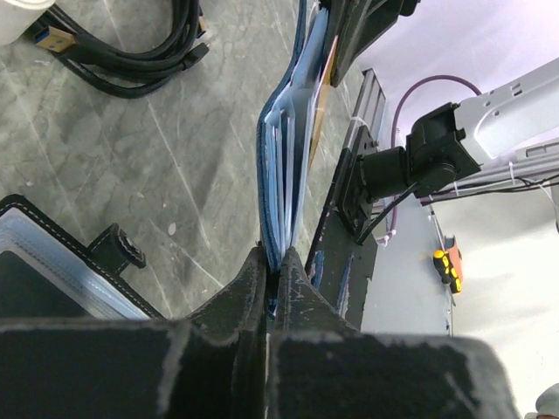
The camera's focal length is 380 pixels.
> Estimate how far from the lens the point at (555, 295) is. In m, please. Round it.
1.14 m.
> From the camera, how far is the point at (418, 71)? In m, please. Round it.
0.68 m.
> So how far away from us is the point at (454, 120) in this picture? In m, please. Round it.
0.43 m.
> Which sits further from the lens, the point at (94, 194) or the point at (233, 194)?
The point at (233, 194).
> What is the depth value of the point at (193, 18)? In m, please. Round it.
0.27 m.
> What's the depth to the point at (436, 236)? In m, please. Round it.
0.89 m.
